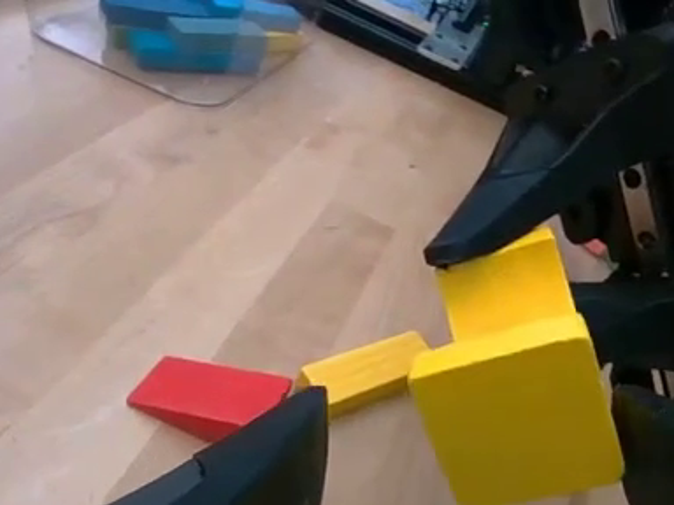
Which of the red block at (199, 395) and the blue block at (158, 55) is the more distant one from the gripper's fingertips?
blue block
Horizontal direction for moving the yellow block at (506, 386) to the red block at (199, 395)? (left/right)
left
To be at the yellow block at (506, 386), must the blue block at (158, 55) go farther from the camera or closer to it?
closer
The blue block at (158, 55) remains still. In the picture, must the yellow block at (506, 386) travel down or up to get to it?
up
